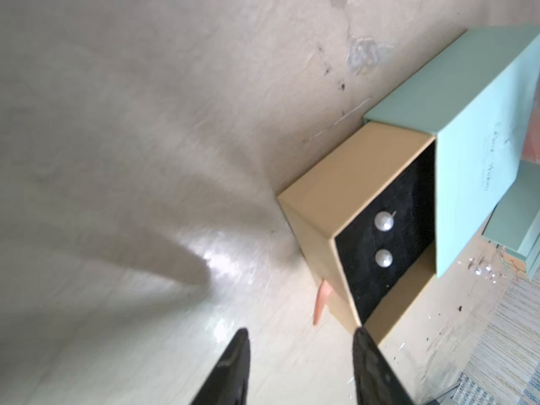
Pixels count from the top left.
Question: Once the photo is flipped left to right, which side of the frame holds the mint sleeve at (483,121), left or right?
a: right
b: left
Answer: b

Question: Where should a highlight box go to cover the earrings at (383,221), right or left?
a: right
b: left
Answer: a

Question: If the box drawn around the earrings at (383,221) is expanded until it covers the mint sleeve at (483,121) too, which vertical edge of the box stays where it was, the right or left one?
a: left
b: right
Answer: a

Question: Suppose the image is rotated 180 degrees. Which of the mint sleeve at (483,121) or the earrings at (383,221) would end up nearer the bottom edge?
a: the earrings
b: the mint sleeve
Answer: b

